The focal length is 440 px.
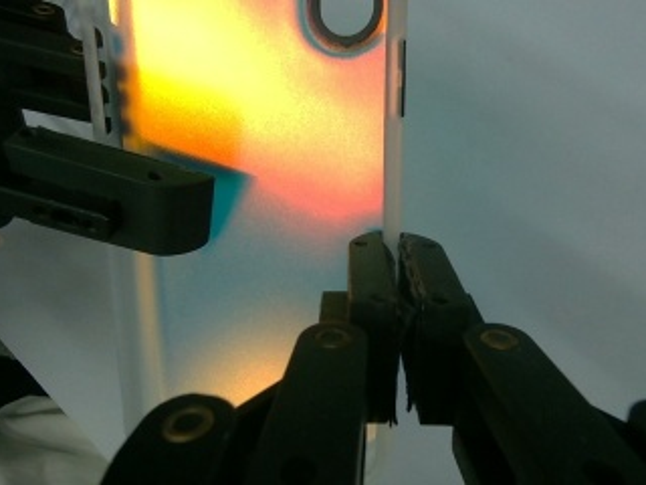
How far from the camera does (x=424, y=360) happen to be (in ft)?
0.244

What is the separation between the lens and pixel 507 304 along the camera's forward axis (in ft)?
0.567

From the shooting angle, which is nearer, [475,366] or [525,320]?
[475,366]

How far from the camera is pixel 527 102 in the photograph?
0.179 m

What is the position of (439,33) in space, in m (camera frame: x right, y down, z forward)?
(0.053, -0.094, 0.194)

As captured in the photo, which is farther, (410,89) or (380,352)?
(410,89)

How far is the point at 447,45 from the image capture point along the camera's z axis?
19.2cm

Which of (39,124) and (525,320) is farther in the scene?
(39,124)

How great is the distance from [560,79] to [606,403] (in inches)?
5.14

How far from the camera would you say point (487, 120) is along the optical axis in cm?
18.3

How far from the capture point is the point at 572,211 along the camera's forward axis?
0.554ft

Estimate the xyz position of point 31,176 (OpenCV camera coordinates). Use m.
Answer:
(-0.082, -0.019, 0.130)

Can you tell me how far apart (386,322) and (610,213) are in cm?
13.8

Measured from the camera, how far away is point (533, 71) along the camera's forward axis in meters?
0.179

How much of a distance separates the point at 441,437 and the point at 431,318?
12.5 centimetres

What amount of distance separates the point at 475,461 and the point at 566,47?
0.588 feet

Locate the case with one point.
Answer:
(261, 130)

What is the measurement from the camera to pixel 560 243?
0.554 feet
